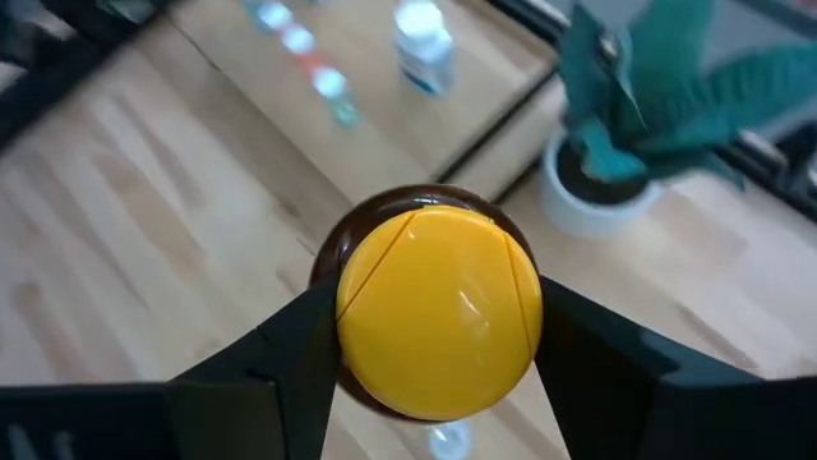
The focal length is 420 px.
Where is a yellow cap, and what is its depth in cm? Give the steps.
Location: (441, 294)
Endpoints: (439, 206), (439, 419)
Apparent size = 419 - 206 = 213 px
Actual size ≈ 4.7 cm
Distance = focal length × actual size / apparent size = 420 × 4.7 / 213 = 9.3 cm
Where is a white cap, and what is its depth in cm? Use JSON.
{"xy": [296, 37], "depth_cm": 40.4}
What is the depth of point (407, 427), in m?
0.389
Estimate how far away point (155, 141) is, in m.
0.535
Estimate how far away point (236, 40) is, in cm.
49.7
